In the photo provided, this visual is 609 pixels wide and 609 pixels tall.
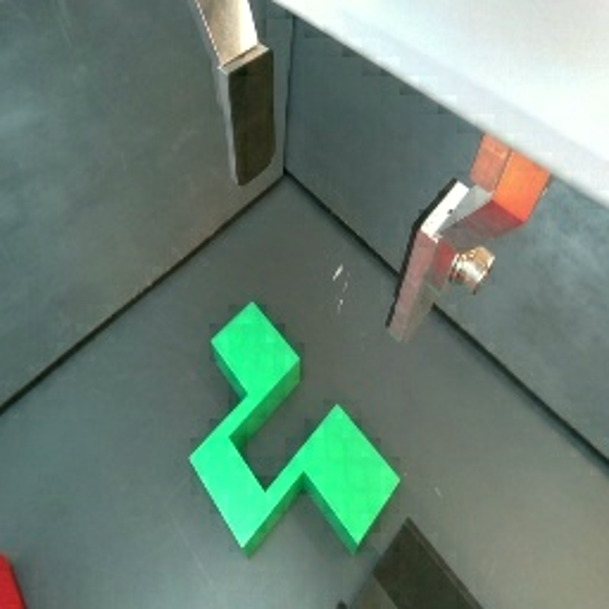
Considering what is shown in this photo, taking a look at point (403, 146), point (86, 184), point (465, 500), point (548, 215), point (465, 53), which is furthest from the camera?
point (403, 146)

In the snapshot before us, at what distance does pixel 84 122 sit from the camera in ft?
1.06

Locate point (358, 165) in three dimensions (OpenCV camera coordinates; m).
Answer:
(0.064, -0.111, 0.390)

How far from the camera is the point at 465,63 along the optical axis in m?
0.07

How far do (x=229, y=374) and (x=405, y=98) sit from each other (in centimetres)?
25.9

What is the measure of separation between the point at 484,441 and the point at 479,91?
0.927 feet

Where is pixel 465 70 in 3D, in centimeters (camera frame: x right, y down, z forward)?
(3.0, -3.2, 6.6)

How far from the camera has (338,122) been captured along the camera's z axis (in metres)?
0.40

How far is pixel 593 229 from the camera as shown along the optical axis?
287 mm

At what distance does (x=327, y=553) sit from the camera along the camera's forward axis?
262 millimetres

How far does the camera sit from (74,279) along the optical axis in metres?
0.33

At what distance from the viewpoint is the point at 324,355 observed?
0.33 m

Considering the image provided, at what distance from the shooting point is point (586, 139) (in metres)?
0.06

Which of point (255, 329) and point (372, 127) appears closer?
point (255, 329)

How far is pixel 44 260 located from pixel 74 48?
0.14 meters

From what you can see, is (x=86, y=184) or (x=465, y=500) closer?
(x=465, y=500)

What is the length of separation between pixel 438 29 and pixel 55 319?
1.149ft

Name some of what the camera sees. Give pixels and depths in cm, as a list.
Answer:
- block (348, 474): 25.7 cm
